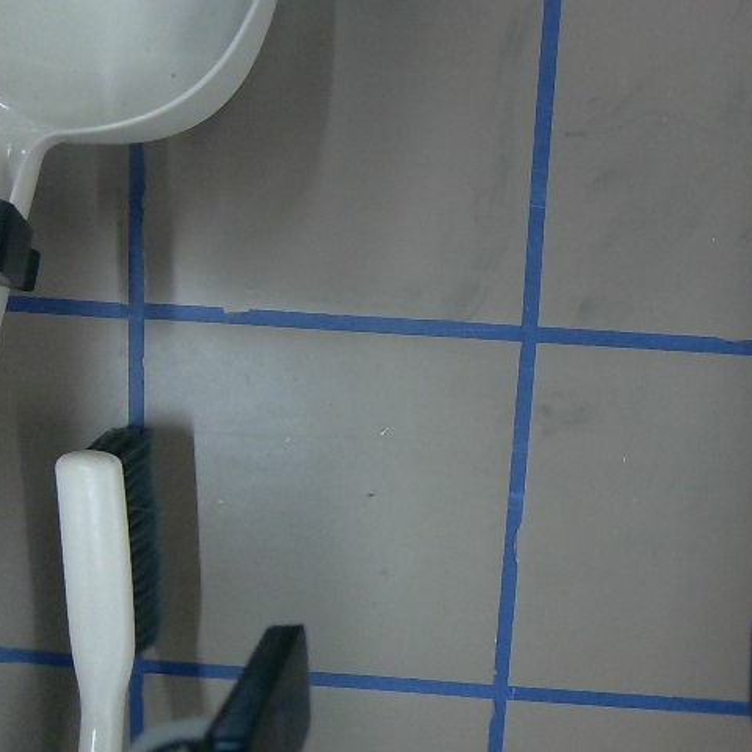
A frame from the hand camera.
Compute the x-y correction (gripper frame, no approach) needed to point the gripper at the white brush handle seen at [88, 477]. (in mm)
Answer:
To line the gripper up with the white brush handle seen at [88, 477] in its own frame, it should move 233mm to the left and 25mm down.
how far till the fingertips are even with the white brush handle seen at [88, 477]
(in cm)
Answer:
24.9cm ahead.
